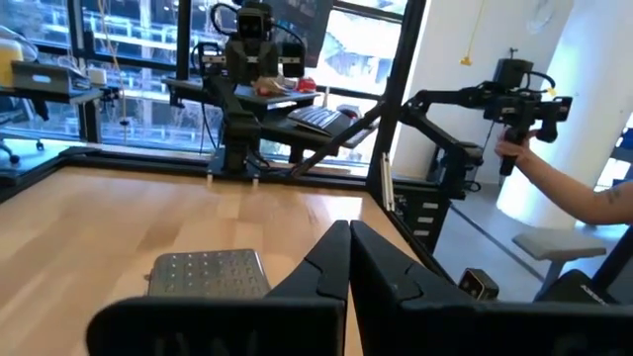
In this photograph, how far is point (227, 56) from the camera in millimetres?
549

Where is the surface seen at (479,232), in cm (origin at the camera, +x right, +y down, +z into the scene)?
(128.0, 41.5, 255.3)

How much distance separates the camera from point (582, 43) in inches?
95.68

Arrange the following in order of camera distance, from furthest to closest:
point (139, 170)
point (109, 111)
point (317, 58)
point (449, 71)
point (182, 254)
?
point (449, 71), point (109, 111), point (317, 58), point (139, 170), point (182, 254)

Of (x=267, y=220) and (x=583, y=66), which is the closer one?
(x=267, y=220)

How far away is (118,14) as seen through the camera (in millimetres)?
2650

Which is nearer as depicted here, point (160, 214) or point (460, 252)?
point (160, 214)

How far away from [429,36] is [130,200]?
2.529m

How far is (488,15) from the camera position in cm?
250.1

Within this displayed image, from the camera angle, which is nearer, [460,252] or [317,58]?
[317,58]

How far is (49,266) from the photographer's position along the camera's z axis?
0.415m

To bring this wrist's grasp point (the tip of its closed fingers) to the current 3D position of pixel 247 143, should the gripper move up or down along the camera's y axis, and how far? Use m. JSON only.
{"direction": "up", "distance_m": 0.107}

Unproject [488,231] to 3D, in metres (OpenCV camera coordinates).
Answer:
(1.350, 0.407, 2.549)

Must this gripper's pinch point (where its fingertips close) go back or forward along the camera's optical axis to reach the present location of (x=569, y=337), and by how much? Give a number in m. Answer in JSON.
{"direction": "back", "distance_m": 0.074}

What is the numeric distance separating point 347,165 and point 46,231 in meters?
0.730

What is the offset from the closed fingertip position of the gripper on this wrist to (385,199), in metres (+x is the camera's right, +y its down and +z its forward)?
(0.151, 0.025, 0.673)

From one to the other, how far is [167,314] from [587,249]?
112.9 centimetres

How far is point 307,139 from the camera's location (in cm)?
104.7

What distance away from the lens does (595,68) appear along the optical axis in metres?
2.352

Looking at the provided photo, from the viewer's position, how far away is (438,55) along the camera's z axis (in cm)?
255.8

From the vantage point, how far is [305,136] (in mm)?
1051

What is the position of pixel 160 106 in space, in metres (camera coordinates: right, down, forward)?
(-1.455, -0.686, 2.923)

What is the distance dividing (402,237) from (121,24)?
3.091 meters

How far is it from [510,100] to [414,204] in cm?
34.2

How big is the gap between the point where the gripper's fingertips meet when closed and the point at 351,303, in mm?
373

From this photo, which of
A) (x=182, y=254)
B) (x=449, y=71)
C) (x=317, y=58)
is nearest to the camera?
(x=182, y=254)

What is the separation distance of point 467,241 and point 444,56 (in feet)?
4.823
